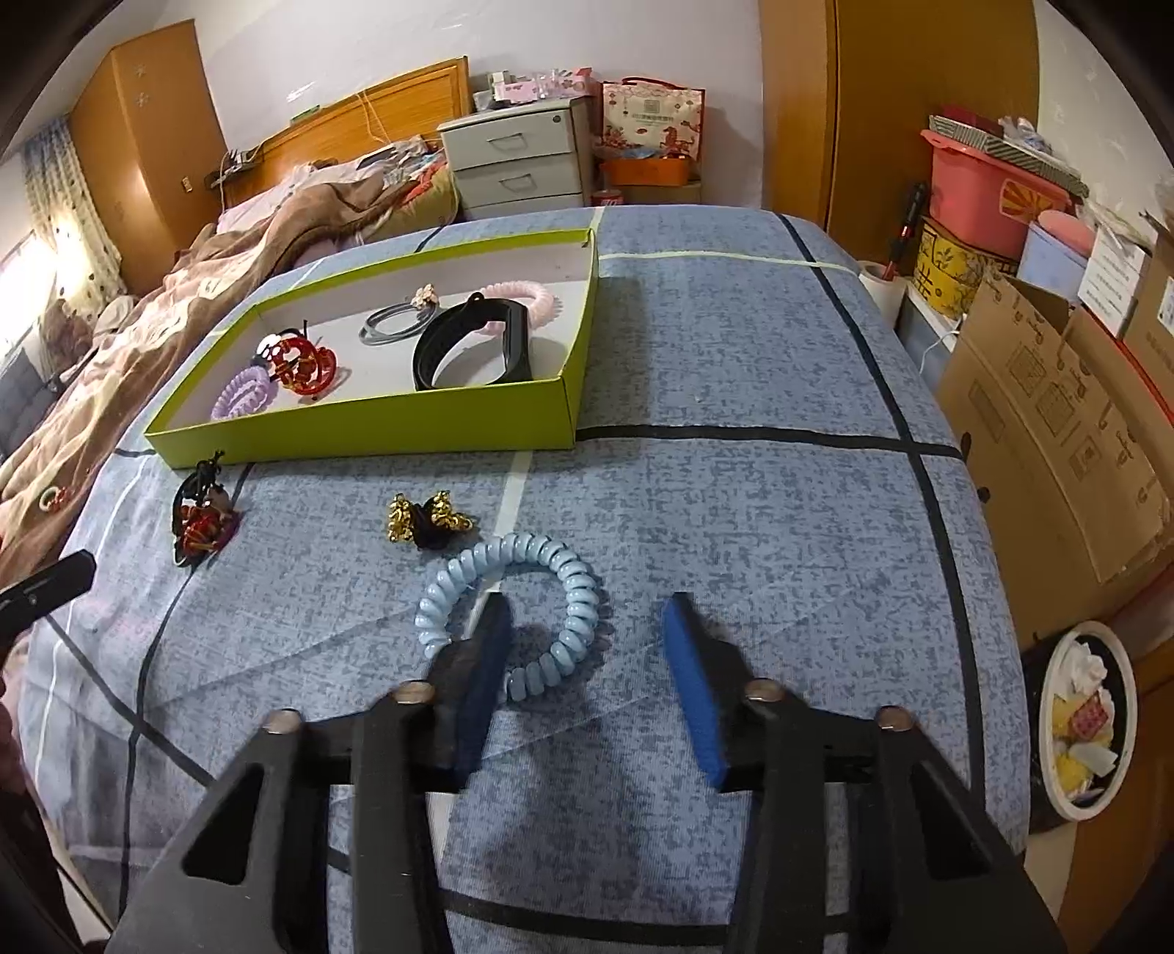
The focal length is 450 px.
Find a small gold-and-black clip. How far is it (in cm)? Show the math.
Location: (426, 518)
Edges: (431, 496), (431, 550)
Size in the image = 550 − 496 = 54 px
Real size ≈ 1.8 cm
Distance from the camera = focal length × real size ÷ size in the image = 450 × 1.8 ÷ 54 = 15.0 cm
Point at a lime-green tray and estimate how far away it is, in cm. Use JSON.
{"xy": [382, 434], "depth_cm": 16.5}
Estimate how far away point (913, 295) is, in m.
0.718
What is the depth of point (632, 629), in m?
0.123
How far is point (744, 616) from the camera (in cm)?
12.0
